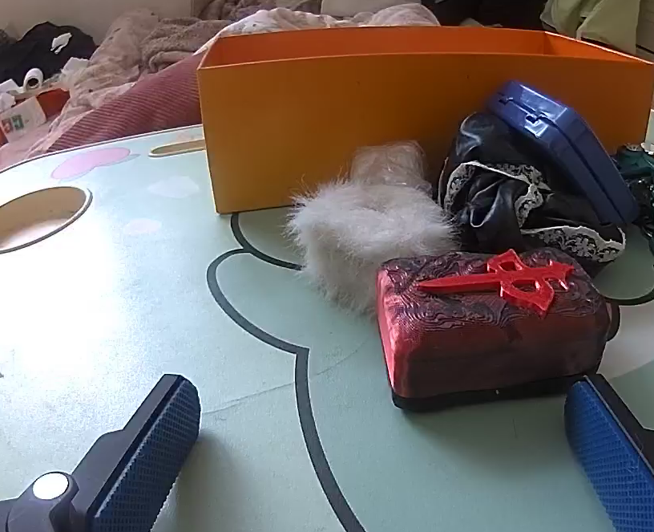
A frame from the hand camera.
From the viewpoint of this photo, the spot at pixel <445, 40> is 30 centimetres away.
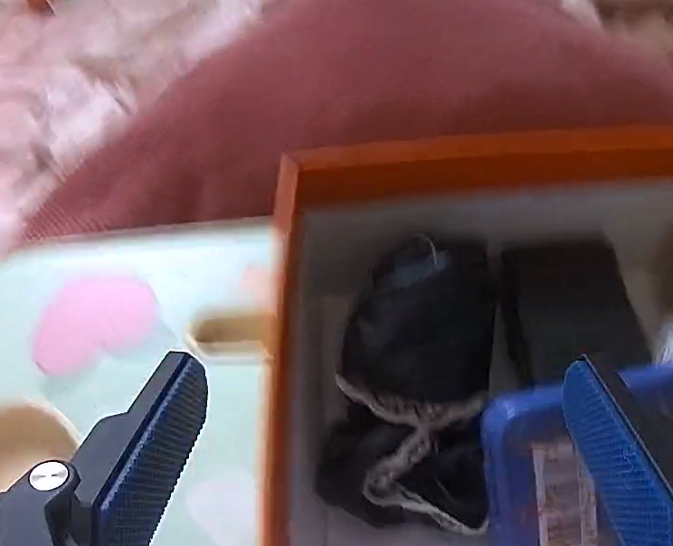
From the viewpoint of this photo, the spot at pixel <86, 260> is 21 centimetres away.
